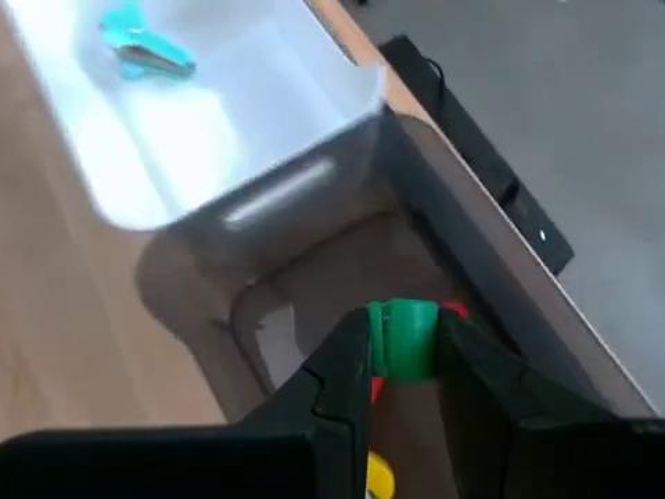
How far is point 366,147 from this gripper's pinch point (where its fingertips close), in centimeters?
13.2

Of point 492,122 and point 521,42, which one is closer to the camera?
point 492,122

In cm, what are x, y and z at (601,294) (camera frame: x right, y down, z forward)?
(65.5, 11.0, 104.2)

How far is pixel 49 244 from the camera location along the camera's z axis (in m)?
0.281

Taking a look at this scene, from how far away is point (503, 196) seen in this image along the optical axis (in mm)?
631

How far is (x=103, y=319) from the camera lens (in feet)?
0.861

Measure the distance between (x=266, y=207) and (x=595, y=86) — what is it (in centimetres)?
136.5

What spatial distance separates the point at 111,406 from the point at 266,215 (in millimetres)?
135

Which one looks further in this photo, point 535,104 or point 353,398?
point 535,104

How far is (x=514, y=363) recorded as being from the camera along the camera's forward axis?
74 millimetres

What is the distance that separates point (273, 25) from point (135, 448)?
0.313 meters

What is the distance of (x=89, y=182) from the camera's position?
7.68 inches

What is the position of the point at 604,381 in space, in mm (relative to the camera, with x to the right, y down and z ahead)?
(106, 52, 167)

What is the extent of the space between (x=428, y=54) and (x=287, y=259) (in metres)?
1.265

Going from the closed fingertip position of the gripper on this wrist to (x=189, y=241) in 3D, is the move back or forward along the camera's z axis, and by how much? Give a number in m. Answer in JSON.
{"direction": "forward", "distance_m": 0.092}

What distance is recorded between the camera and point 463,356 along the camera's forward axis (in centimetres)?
7.7

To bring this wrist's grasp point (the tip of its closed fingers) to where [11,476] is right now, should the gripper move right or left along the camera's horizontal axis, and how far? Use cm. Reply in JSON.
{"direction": "left", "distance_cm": 4.4}

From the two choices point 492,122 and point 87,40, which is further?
point 492,122

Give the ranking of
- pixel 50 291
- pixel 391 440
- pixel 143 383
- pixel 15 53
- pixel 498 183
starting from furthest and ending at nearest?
1. pixel 498 183
2. pixel 15 53
3. pixel 50 291
4. pixel 143 383
5. pixel 391 440

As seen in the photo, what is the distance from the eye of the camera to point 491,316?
22.6cm

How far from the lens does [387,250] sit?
25.6 cm

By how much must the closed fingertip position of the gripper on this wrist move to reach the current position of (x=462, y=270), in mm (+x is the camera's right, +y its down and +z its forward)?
(51, -7, 125)

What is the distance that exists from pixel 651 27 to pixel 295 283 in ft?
5.200

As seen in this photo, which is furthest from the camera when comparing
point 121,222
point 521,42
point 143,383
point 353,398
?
point 521,42

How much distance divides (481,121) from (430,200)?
1117 mm

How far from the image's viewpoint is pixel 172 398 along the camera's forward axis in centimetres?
24.5

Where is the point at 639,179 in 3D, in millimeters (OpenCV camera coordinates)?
(816, -186, 1130)
